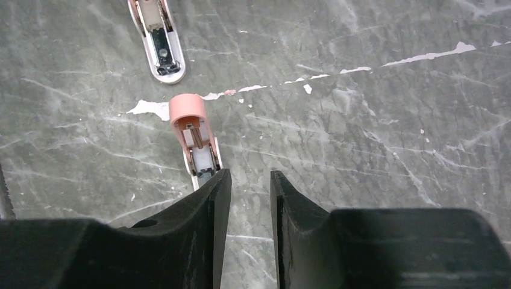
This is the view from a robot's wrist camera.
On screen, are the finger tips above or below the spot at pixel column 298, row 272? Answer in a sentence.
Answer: The finger tips appear above the spot at pixel column 298, row 272 in the photo.
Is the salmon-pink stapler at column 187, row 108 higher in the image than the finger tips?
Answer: Yes.
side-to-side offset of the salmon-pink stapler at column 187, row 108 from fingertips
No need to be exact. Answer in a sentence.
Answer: The left/right displacement of the salmon-pink stapler at column 187, row 108 relative to the tool tip is 4 cm to the left.
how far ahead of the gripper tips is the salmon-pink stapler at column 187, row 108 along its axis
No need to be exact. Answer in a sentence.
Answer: Looking down the gripper's axis, the fingertips are behind the salmon-pink stapler at column 187, row 108 by 3 cm.
